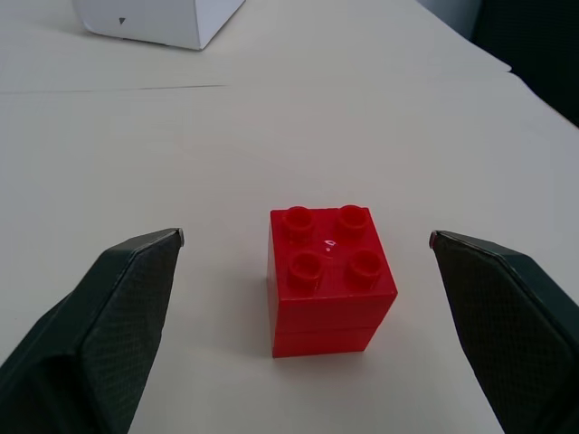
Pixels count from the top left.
Operator: How far does the red cube lie from the point of view of this shot? (Unit: inches)
Robot: 4.0
Operator: To pick up the red cube, how wide is it across? (Unit: inches)
Robot: 1.3
Operator: I need the length of the red cube. (Unit: inches)
Robot: 1.9
